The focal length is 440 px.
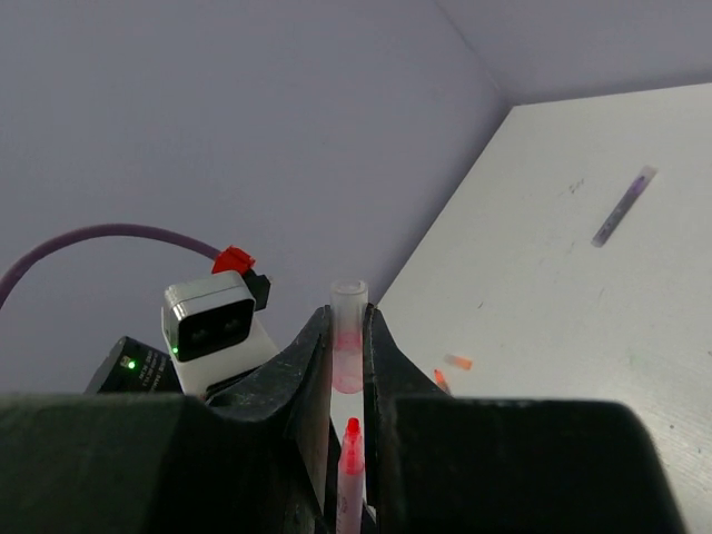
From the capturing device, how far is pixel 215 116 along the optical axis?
0.647 metres

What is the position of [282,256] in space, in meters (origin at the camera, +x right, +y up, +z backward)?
(-0.140, 0.014, -0.738)

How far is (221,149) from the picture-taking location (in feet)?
2.169

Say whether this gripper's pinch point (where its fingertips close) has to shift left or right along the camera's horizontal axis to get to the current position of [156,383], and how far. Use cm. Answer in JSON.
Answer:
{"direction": "left", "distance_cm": 12.9}

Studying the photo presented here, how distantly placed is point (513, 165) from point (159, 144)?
56.5 cm

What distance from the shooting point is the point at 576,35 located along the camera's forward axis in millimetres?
640

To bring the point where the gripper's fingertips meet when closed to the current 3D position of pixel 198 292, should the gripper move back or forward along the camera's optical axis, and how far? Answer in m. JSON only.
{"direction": "forward", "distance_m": 0.076}

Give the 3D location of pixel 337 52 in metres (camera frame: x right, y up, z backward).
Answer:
(-0.044, 0.344, -0.707)

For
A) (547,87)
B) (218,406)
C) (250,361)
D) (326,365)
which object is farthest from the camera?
(547,87)

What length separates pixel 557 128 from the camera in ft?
2.357

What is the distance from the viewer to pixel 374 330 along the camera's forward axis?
11.9 centimetres

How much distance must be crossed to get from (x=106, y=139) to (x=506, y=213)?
1.955ft

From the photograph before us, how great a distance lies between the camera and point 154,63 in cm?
59.9

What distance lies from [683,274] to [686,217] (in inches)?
2.91

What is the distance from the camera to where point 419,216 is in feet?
2.759

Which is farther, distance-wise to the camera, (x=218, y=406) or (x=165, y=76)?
(x=165, y=76)

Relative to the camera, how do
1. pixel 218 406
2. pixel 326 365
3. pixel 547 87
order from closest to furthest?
pixel 218 406 → pixel 326 365 → pixel 547 87

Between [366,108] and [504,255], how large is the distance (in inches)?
13.42

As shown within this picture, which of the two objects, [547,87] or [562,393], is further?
[547,87]

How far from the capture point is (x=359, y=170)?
2.518 ft

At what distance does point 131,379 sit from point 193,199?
43.8cm

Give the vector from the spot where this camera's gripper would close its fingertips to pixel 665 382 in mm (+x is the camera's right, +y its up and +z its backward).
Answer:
(287, -92, -256)

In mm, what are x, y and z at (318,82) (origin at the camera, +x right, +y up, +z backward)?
(-75, 293, -704)

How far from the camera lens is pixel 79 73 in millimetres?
565

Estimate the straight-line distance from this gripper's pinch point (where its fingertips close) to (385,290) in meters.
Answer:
0.696

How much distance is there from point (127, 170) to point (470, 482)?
69.1 centimetres

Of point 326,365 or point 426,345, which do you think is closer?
point 326,365
